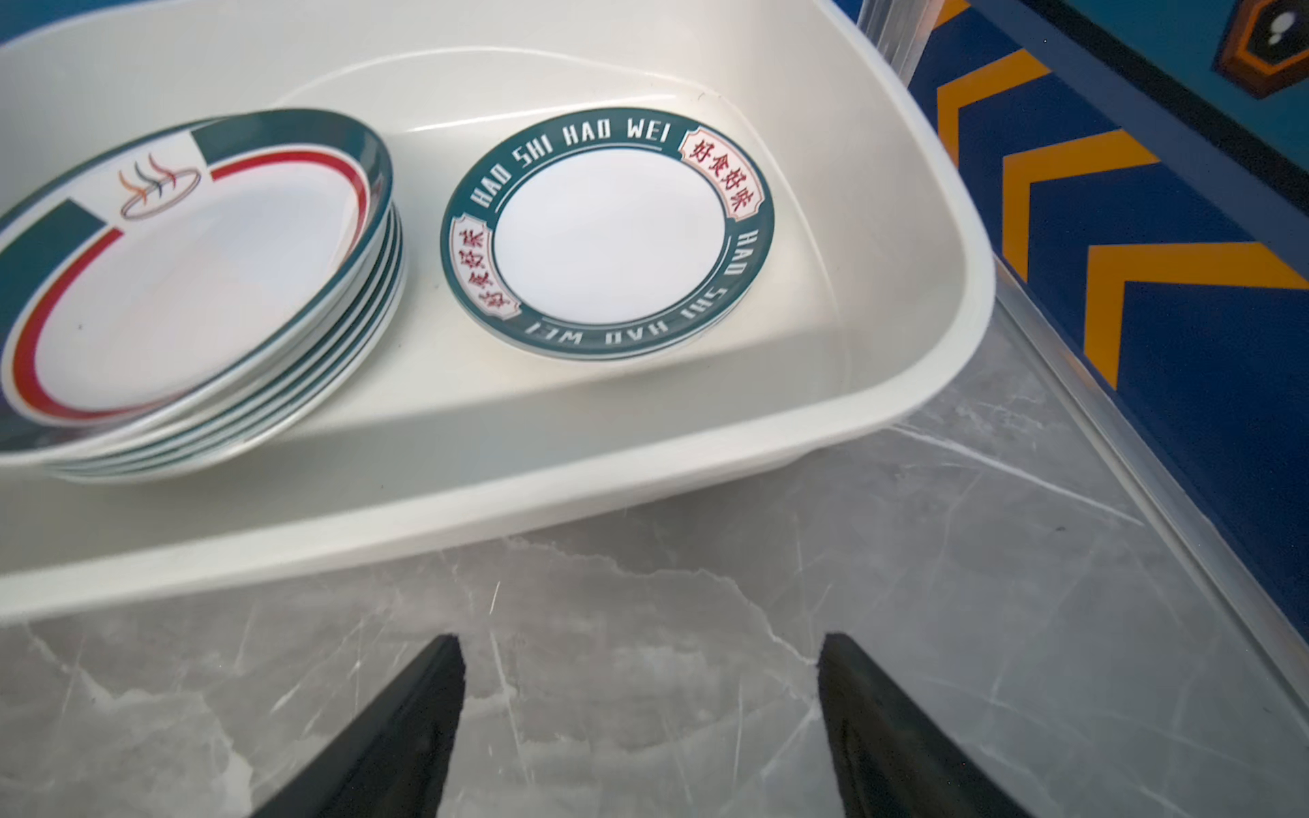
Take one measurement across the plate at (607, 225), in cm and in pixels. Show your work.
True span ≈ 18.0 cm
Opposite edges: (441, 233), (772, 233)
Span in pixels = 772 - 441 = 331 px
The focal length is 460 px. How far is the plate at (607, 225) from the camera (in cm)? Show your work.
Distance from the camera = focal length × true span / span in pixels = 460 × 18.0 / 331 = 25.0 cm
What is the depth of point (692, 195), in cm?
27.4
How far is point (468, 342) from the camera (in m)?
0.252
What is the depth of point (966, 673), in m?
0.174
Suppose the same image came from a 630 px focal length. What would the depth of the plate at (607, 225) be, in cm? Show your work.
Distance from the camera = focal length × true span / span in pixels = 630 × 18.0 / 331 = 34.3 cm
